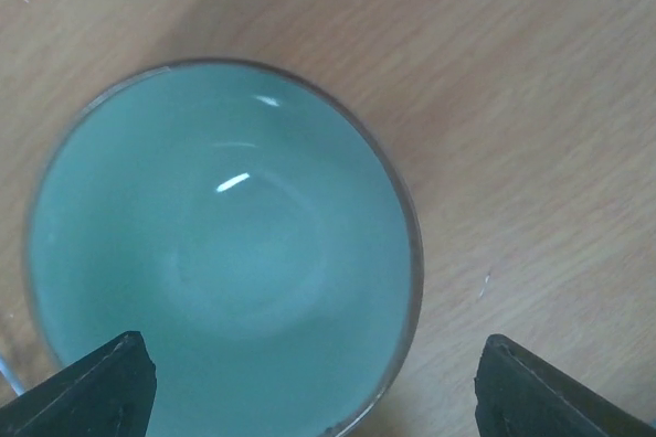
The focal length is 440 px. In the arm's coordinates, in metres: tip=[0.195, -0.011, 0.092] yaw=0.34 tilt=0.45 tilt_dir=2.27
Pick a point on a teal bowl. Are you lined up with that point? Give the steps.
Teal bowl: pixel (219, 212)
Where the gripper would land: (351, 278)
Gap right in the image ~ -0.052 m
Gap up in the image ~ 0.028 m
Image right, in the arm's axes = (cos(yaw), sin(yaw)) = (cos(0.34), sin(0.34)) = (0.943, 0.333)
Image up, in the arm's axes = (-sin(yaw), cos(yaw)) = (-0.333, 0.943)
Move = gap right * image right + gap up * image up = -0.052 * (0.943, 0.333) + 0.028 * (-0.333, 0.943) = (-0.058, 0.009) m
Goal = tip + move = (0.195, -0.011) + (-0.058, 0.009) = (0.137, -0.002) m
Distance to move = sqrt((-0.058)**2 + 0.009**2) = 0.059 m
Lined up (within 0.02 m)? 0.059 >= 0.02, so no
